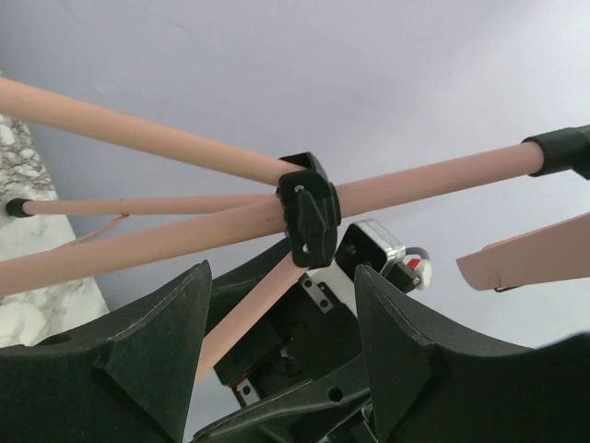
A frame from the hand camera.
How far off is the pink pole at <41, 106> from whoever took this picture?
around 14.9 centimetres
How far would the fingers have to move in a straight line to touch the black clamp at <306, 193>?
around 4.1 centimetres
Relative to my fingertips, how far to the side is the pink pole at <41, 106>?
left by 10.0 centimetres
